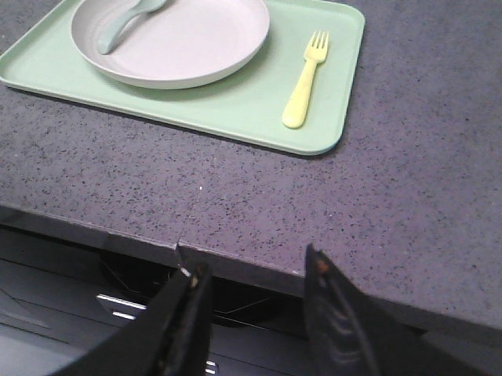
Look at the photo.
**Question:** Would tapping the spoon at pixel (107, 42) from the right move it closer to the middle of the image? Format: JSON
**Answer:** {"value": "no"}

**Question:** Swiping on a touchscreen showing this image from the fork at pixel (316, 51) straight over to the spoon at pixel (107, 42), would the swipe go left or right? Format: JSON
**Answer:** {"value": "left"}

